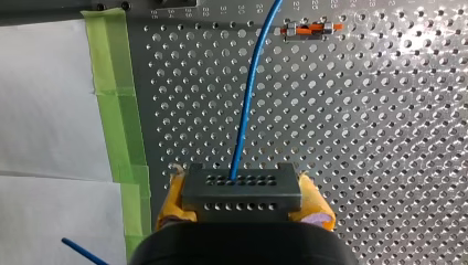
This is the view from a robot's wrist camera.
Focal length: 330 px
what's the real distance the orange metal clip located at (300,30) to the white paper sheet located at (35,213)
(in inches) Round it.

18 in

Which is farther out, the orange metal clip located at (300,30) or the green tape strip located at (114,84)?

the green tape strip

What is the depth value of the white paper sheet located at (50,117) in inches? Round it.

17 in

